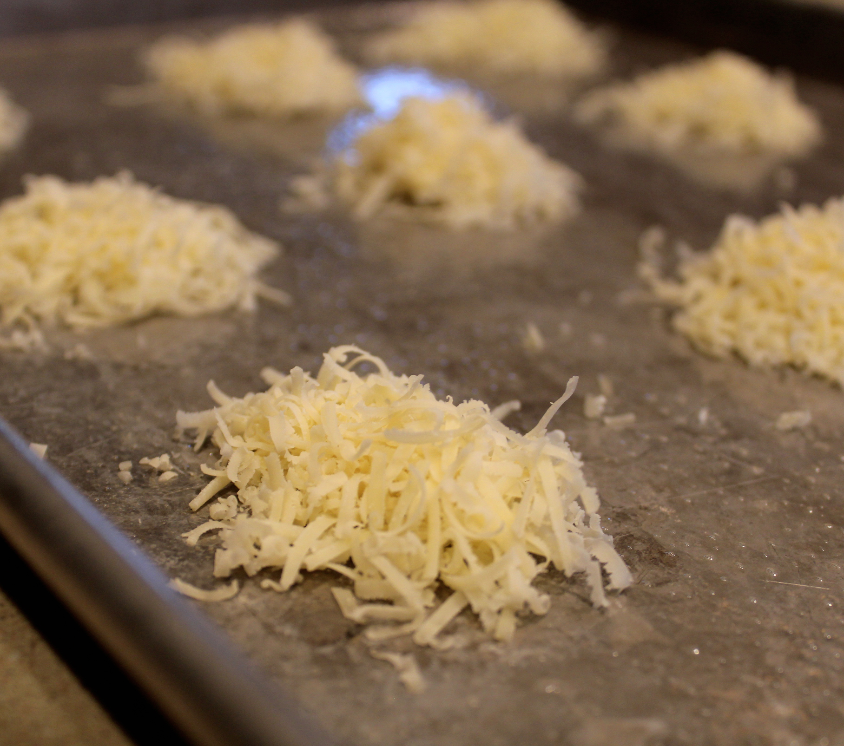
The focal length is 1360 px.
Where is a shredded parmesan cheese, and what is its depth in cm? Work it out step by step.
Position in the image: (399, 497)
Edge pixels: (180, 426), (622, 561)
Size in pixels = √((622 − 180)² + (561 − 426)²) = 462 px
Real size ≈ 6.0 cm
Depth = focal length × real size ÷ size in pixels = 1360 × 6.0 ÷ 462 = 17.7 cm
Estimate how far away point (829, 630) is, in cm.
17.5
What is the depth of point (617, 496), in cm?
19.7
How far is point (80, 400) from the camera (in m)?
0.212
